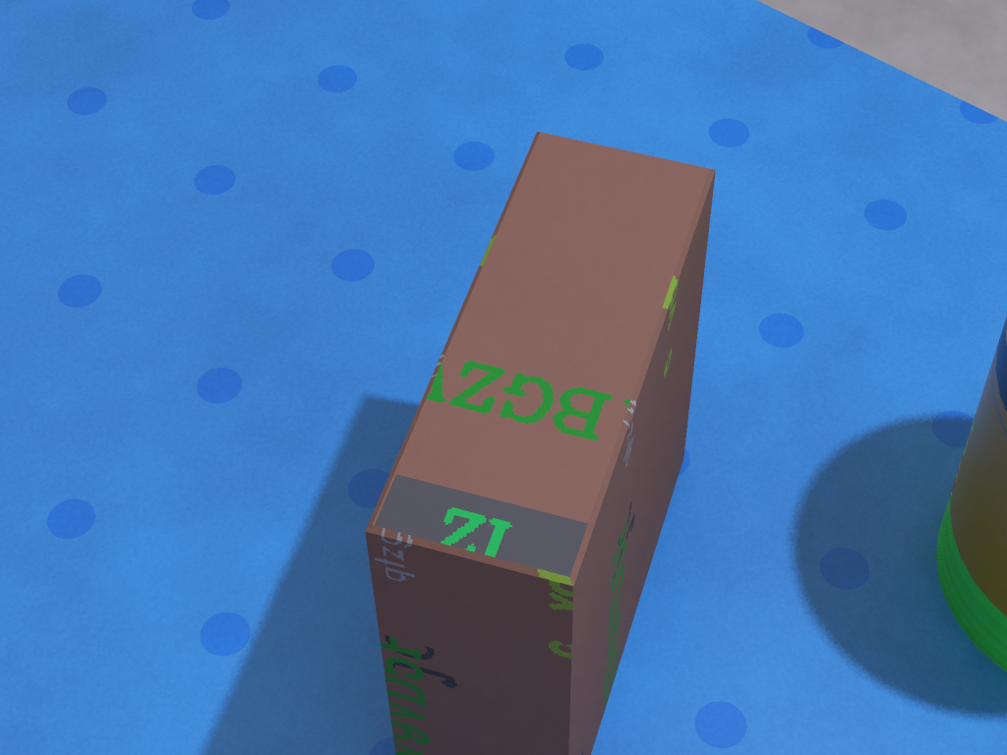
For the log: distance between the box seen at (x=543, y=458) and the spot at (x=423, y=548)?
22 mm
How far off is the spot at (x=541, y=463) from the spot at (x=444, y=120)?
173 mm
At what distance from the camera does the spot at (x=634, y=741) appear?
318 mm
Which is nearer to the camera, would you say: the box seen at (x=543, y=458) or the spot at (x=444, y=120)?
the box seen at (x=543, y=458)
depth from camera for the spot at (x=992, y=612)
318 mm
